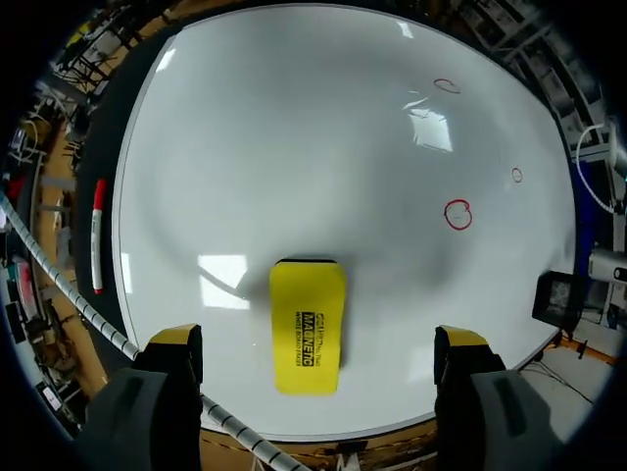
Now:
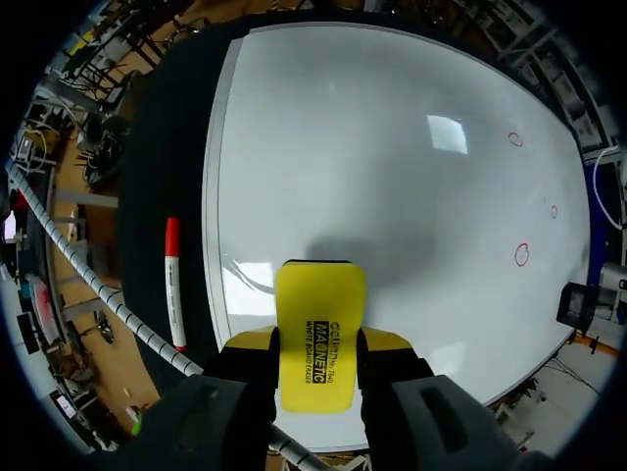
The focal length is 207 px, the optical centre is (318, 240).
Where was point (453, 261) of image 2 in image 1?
[319, 205]
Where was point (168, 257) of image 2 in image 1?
[94, 210]
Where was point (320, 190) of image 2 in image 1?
[184, 142]
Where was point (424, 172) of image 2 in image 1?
[285, 111]
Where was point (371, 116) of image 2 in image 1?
[243, 74]
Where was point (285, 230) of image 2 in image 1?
[156, 178]
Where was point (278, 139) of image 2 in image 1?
[168, 109]
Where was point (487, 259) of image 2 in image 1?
[385, 209]
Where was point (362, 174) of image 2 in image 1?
[219, 123]
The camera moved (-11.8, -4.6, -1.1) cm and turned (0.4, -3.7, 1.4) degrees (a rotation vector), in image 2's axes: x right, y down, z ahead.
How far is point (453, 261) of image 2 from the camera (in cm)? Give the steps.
Same point in image 1: (319, 205)
Lens distortion: too large to triangulate
Estimated depth: about 16.6 cm
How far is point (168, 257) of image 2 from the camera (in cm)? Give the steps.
Same point in image 1: (94, 210)
Lens distortion: too large to triangulate
Estimated depth: about 16.2 cm
